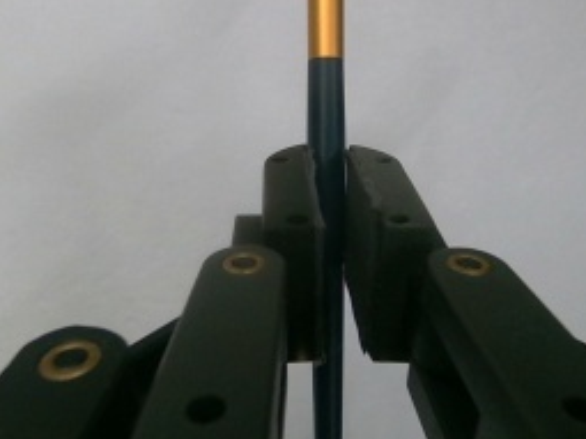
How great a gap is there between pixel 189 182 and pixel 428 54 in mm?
122

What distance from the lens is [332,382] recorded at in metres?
0.100

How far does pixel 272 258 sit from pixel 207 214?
12.0cm

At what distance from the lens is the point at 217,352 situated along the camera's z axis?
0.059 metres

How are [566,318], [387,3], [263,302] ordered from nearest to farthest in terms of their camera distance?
1. [263,302]
2. [566,318]
3. [387,3]

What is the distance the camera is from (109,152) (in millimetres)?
200

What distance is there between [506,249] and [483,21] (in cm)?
11.3

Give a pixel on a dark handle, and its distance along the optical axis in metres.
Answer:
[325, 109], 0.103 metres

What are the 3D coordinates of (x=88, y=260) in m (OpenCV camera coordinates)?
(-0.075, 0.015, 0.184)

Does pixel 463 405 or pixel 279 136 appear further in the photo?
pixel 279 136

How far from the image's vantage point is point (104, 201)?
19.3 centimetres

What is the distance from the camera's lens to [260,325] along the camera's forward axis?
0.208 ft

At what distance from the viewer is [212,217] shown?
193 mm

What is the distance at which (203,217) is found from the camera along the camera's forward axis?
0.193 meters

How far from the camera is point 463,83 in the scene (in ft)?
0.731

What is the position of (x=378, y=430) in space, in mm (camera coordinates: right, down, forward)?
(29, 73, 169)

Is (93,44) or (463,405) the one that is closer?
(463,405)
